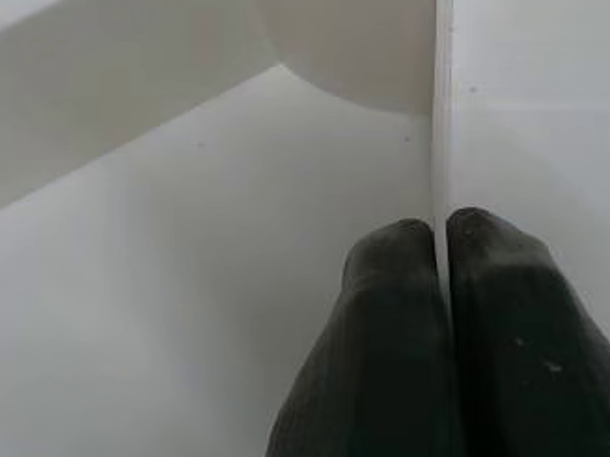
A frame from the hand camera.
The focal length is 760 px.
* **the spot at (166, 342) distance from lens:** 128 millimetres
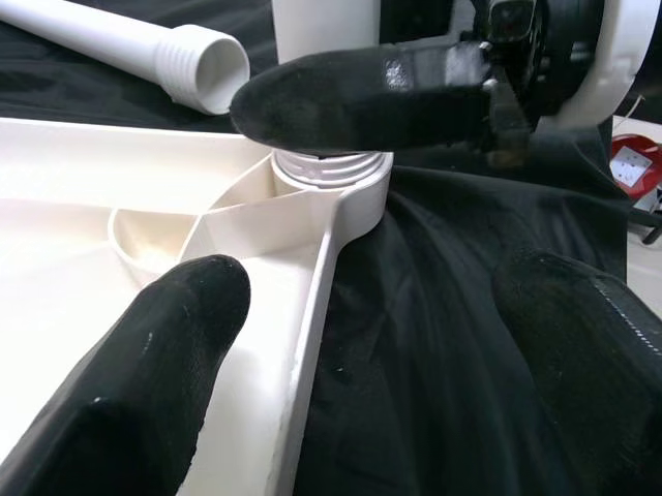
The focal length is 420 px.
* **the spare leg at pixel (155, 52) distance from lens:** 251 millimetres
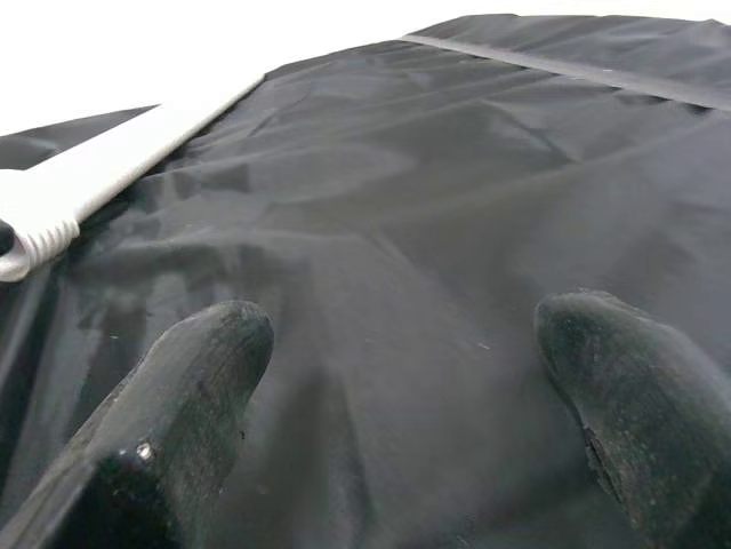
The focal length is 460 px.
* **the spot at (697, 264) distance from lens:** 125 millimetres
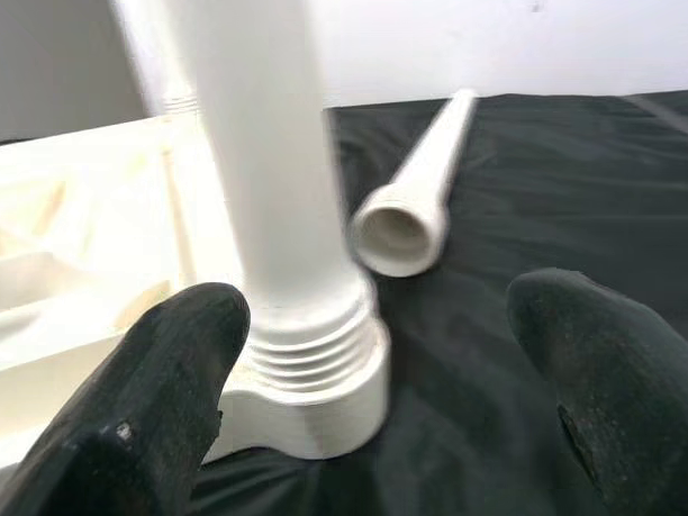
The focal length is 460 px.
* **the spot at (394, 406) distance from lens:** 194 millimetres
